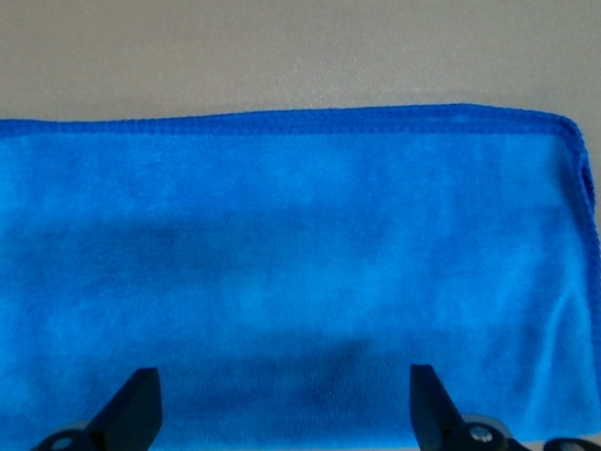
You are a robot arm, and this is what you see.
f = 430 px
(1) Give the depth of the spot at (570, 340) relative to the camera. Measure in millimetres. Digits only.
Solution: 184
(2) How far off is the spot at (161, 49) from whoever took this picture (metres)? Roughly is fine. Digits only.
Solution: 0.18
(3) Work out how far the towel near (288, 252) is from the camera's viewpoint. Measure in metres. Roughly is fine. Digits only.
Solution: 0.19
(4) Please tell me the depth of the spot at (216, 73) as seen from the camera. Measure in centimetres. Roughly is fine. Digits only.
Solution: 18
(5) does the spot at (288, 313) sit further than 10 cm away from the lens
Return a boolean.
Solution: true
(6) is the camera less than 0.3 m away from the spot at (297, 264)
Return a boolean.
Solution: true
